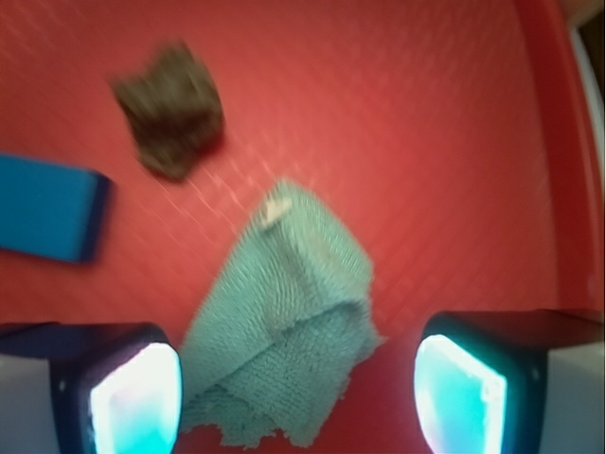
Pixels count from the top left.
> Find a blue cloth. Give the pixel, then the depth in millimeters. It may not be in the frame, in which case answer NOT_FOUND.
<284, 323>, 96 mm
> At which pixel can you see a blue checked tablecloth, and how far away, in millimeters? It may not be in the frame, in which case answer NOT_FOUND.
NOT_FOUND
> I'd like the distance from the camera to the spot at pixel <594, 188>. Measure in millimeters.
118 mm.
